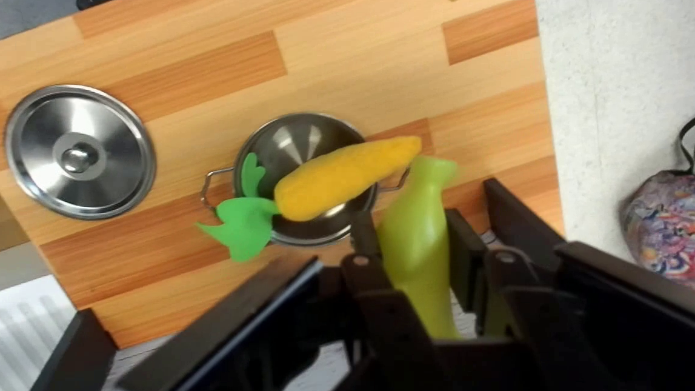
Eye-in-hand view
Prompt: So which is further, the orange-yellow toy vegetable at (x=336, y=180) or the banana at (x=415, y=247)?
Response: the orange-yellow toy vegetable

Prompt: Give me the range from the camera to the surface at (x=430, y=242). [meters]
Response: ~0.155 meters

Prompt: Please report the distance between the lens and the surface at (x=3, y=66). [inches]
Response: ~11.1 inches

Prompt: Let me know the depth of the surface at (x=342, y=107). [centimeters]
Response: ~31.8 centimeters

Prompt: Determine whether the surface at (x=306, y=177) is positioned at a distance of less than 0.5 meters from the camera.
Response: yes

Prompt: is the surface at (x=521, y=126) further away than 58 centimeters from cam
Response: no

